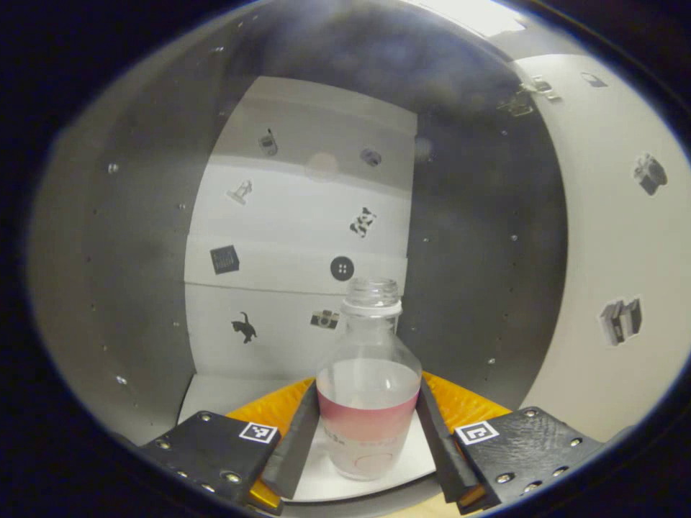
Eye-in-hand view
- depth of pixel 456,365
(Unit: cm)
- Depth: 23.6 cm.
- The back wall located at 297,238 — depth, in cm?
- About 32.0 cm from the camera.
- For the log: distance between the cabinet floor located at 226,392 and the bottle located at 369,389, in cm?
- Roughly 27.8 cm in a straight line.
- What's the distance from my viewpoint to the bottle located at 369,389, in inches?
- Around 3.6 in.
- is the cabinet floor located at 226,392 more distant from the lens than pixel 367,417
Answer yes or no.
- Yes
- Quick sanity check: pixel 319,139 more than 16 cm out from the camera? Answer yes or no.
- Yes
